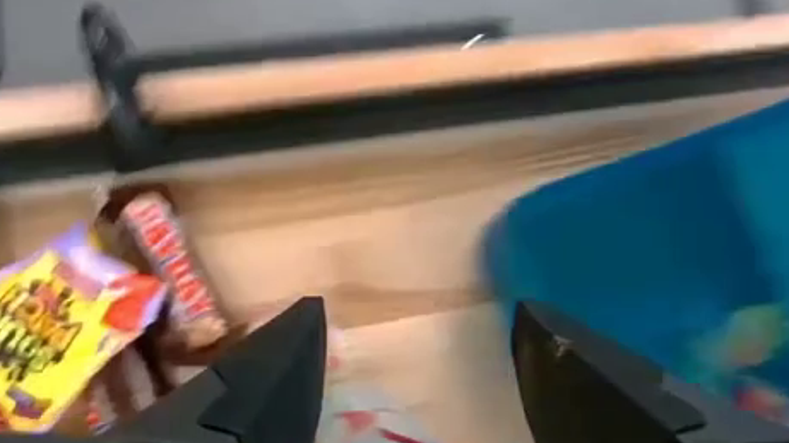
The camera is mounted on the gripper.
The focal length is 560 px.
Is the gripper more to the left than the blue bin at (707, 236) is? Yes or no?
Yes.
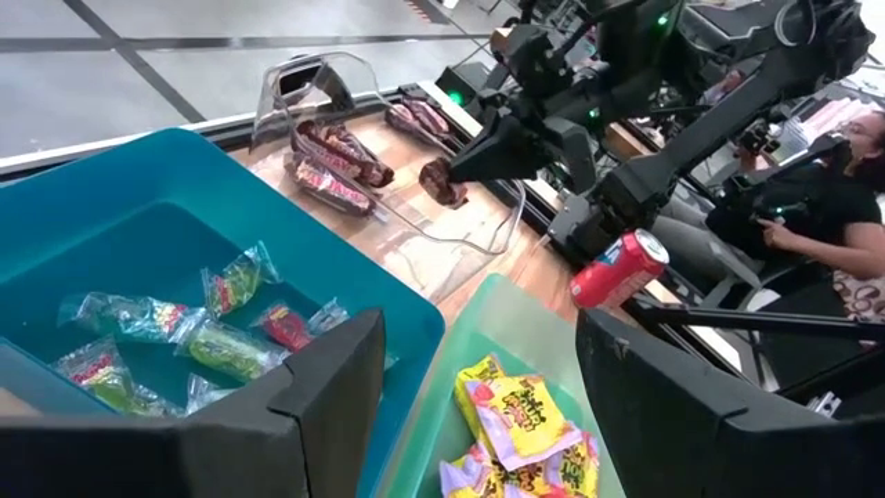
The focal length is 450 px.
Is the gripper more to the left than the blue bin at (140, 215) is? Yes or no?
No.
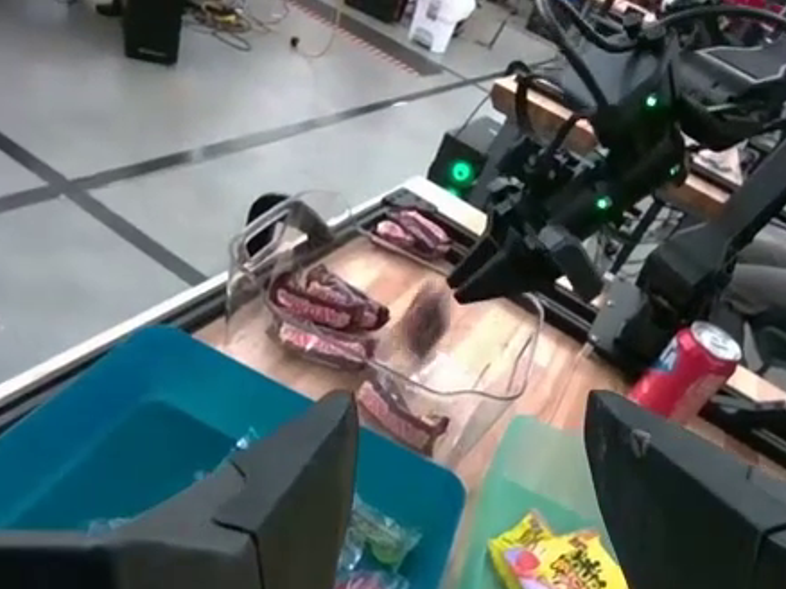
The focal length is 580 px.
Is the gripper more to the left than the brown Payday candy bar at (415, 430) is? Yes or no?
No.
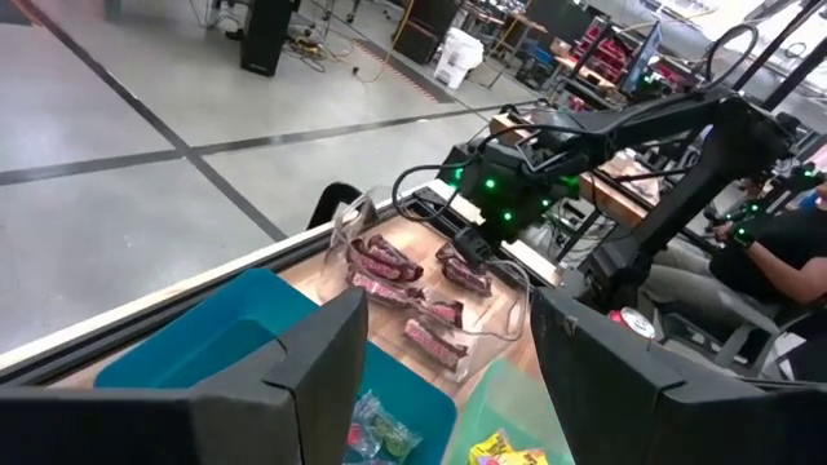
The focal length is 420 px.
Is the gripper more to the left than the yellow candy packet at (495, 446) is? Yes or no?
Yes.
